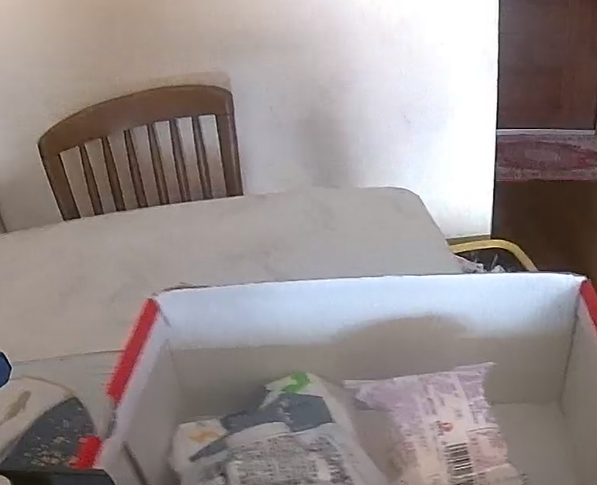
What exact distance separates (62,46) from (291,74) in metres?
0.541

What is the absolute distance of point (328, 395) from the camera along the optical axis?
35.1 cm

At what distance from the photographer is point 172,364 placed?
38.3cm

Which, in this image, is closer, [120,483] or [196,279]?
[120,483]

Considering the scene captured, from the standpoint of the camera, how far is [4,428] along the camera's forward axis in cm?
43.2

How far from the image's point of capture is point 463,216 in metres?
1.460

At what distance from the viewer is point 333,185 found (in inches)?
56.10

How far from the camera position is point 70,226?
75.2cm

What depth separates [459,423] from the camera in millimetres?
265

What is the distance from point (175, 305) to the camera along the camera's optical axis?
0.368 meters

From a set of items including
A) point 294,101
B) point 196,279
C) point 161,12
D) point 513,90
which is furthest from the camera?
point 513,90

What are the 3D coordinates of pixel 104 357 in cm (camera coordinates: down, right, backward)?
(9.5, -17.4, -49.4)

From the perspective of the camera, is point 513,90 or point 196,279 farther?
point 513,90

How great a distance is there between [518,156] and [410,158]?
1.517m

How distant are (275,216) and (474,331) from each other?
1.193 feet

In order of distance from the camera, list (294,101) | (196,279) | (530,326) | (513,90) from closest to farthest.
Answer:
(530,326)
(196,279)
(294,101)
(513,90)

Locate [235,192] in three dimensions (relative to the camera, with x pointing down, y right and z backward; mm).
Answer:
(-118, -146, -1364)

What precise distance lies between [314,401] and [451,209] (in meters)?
1.186

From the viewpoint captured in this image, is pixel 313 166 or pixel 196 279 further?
pixel 313 166

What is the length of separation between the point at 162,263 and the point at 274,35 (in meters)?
0.800

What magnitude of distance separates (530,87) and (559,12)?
1.444 feet

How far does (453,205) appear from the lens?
1.448m

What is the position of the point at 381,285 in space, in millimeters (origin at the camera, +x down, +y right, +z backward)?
(26, 50, -350)
